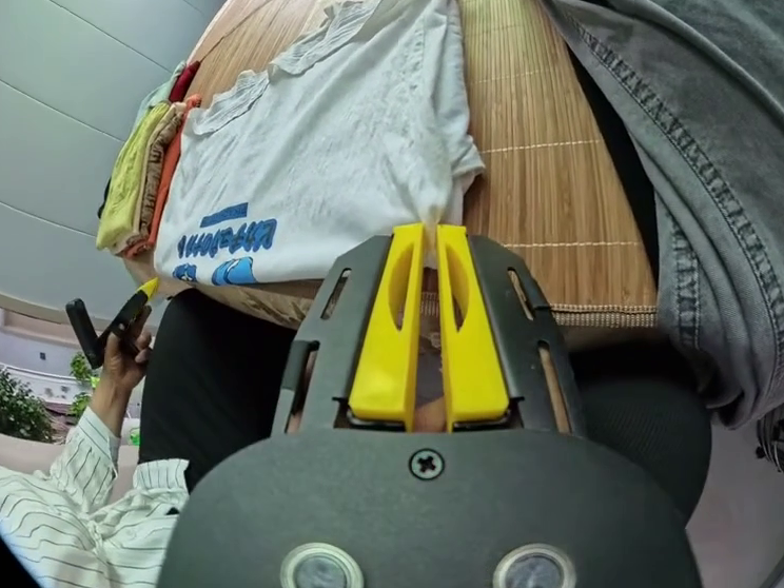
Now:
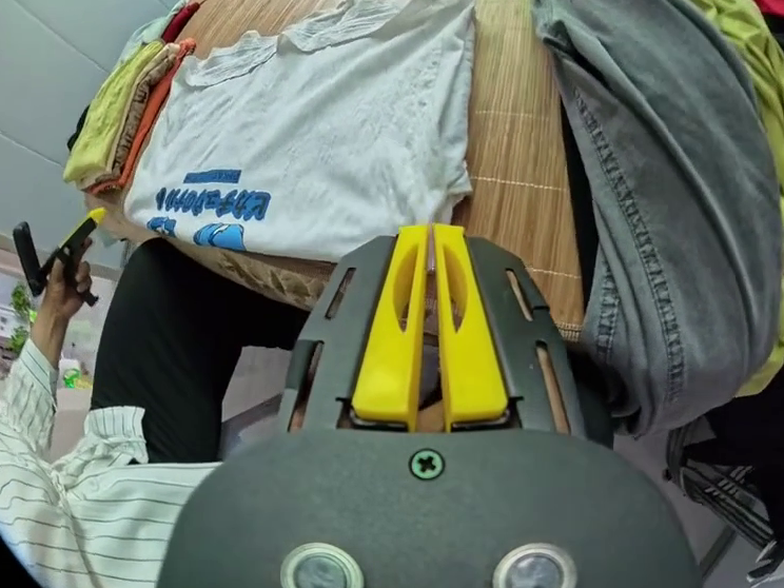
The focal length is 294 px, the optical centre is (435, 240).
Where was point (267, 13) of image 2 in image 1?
[259, 52]
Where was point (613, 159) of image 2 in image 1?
[645, 86]
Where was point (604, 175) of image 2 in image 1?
[640, 108]
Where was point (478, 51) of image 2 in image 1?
[466, 24]
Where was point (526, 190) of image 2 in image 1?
[550, 151]
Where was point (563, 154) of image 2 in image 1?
[584, 100]
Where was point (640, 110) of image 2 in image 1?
[658, 19]
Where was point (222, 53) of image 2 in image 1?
[223, 97]
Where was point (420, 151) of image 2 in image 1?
[417, 134]
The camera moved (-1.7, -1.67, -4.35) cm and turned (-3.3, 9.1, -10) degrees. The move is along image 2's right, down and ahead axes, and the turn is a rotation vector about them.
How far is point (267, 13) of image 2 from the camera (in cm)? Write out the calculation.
Match in image 1: (259, 52)
Lens distortion: too large to triangulate
Estimated depth: about 43.0 cm
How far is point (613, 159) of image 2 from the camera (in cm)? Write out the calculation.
Match in image 1: (645, 86)
Lens distortion: too large to triangulate
Estimated depth: about 18.8 cm
